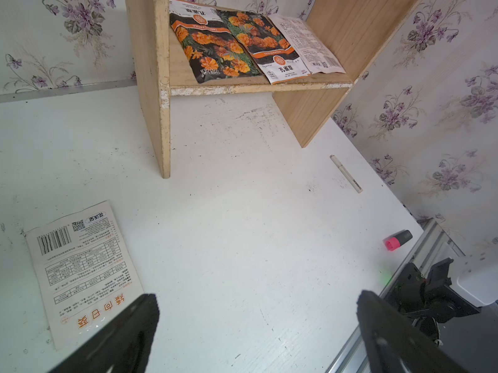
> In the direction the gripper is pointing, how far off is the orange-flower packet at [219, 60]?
About 29.4 cm.
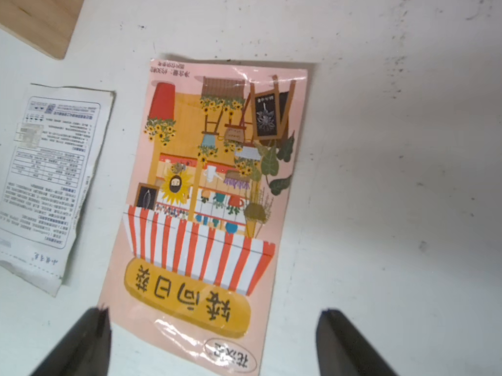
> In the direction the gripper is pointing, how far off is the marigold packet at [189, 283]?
About 8.3 cm.
